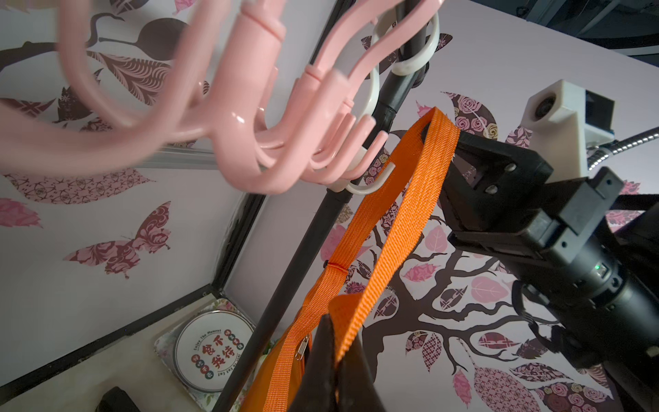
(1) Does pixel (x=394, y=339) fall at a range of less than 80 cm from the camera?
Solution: Yes
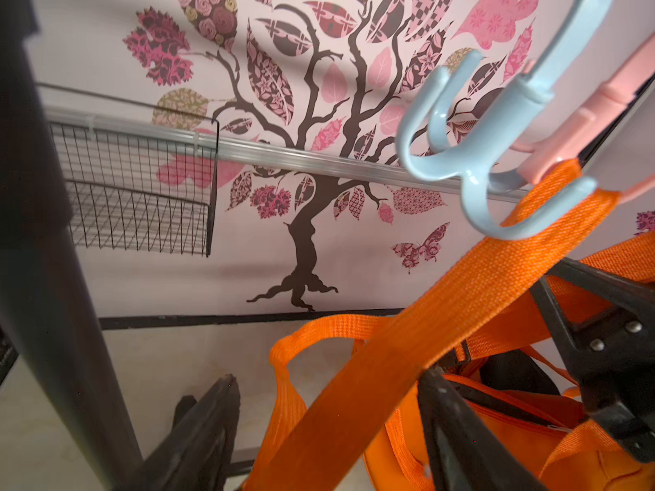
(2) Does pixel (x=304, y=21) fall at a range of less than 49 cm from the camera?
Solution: Yes
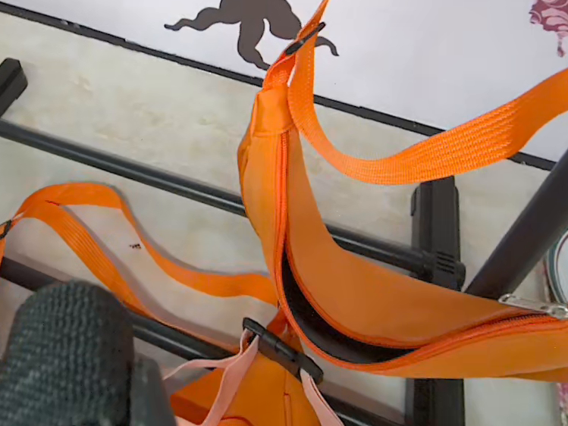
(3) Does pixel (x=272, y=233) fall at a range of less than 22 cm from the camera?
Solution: No
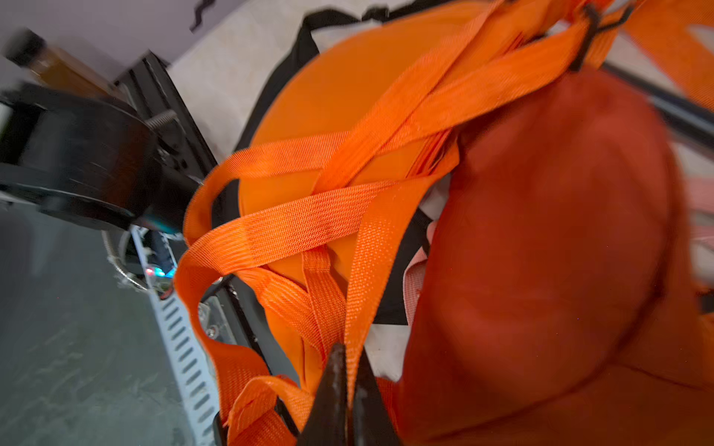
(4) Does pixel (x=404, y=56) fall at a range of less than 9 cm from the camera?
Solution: No
